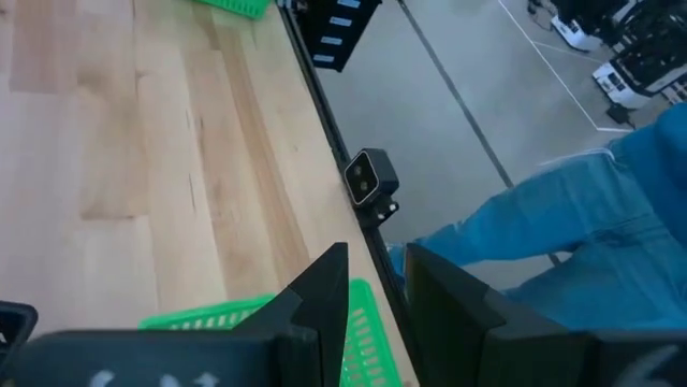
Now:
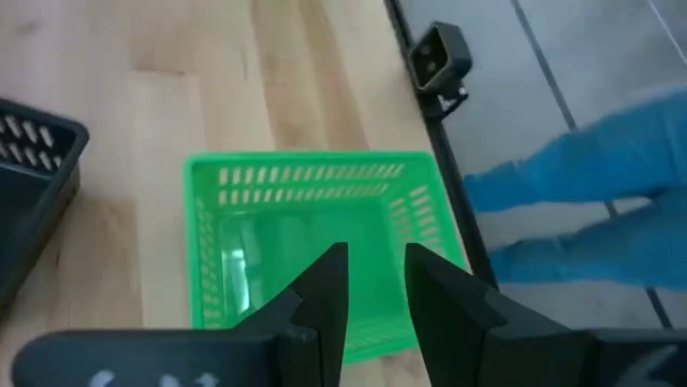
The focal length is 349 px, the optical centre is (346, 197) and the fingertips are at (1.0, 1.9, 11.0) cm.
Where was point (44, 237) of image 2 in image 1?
out of view
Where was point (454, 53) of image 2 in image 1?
[382, 176]
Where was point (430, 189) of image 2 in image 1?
[368, 315]
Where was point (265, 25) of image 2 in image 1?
[212, 155]
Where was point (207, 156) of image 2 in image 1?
[160, 318]
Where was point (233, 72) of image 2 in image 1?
[182, 205]
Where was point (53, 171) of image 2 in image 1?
[4, 346]
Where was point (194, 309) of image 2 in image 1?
out of view
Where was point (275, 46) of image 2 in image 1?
[221, 173]
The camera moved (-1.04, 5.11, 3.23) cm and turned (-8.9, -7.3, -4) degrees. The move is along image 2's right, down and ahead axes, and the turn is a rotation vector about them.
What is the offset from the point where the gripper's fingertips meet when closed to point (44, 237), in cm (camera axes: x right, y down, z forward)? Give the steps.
In image 1: out of view, so can't triangulate
Depth: about 17.5 cm
Right of the camera: about -15.4 cm
Down from the camera: about 2.0 cm
Offset = (right, down, depth) - fingertips = (-15.4, 2.0, 17.5) - (1.0, 1.9, 11.0) = (-16.4, 0.1, 6.5) cm
Would closing now pinch that exact spot? no
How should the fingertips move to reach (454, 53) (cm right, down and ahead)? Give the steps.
In image 1: (382, 176)
Lens distortion: small
With the camera's turn undone = (382, 176) rotated by (8.9, 7.3, 4) degrees = (433, 124)
Parallax in y = 124 - 53 = 71 px
Pixels from centre = 124 - 197 = -73 px
Depth = (focal length * move down - pixels from centre * move ahead) / parallax = (349 * 5.11 - (-73) * 3.23) / 71 = (1783.39 - (-235.79)) / 71 = 2019.18 / 71 = 28.4 cm
Right of the camera = (x - centre x) * depth / focal length = (454 - 346) * 28.4 / 349 = 8.8 cm
Down from the camera = (y - centre y) * depth / focal length = (53 - 197) * 28.4 / 349 = -11.7 cm
Offset = (right, down, depth) - fingertips = (8.8, -11.7, 28.4) - (1.0, 1.9, 11.0) = (7.8, -13.6, 17.4) cm
Would closing now pinch that exact spot? no
